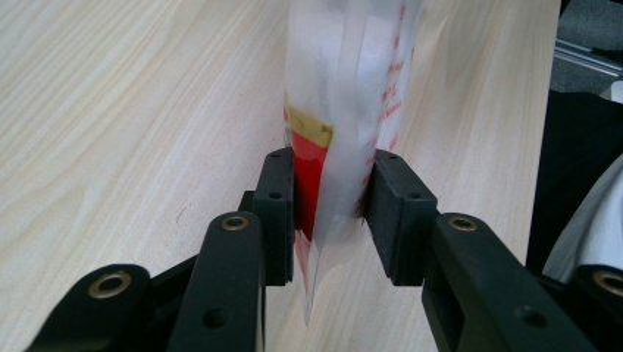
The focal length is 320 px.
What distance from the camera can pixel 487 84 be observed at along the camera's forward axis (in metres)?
0.217

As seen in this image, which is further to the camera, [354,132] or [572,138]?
[572,138]

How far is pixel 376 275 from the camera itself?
0.162 meters

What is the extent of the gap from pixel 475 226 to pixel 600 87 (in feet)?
4.401

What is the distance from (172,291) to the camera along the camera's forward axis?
0.225ft

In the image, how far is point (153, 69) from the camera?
21.0 centimetres

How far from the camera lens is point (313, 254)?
101 mm

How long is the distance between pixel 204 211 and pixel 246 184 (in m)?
0.027

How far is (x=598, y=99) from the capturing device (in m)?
0.314

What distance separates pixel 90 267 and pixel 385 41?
172 millimetres

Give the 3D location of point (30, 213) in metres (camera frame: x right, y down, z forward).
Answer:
(-0.148, 0.020, 0.167)

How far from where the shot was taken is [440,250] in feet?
0.239

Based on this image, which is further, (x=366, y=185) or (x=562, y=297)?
(x=366, y=185)

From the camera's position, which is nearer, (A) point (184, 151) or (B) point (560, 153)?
(A) point (184, 151)

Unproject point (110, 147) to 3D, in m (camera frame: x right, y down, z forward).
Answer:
(-0.116, -0.016, 0.185)

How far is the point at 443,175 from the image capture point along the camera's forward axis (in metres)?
0.187

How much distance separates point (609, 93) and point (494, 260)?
4.065 ft

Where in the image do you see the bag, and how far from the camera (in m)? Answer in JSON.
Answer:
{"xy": [346, 88], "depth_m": 0.074}
